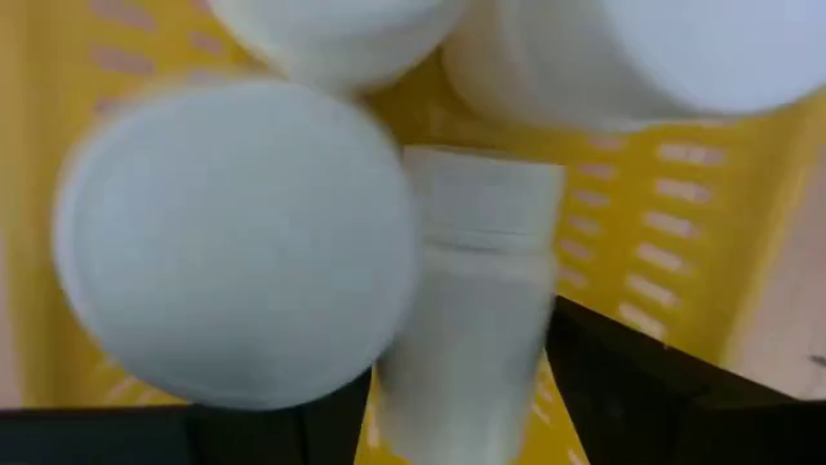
State the distance between the gripper fingertips and the white pill bottle located at [460, 361]. In millimetres, please.
Answer:
26 millimetres
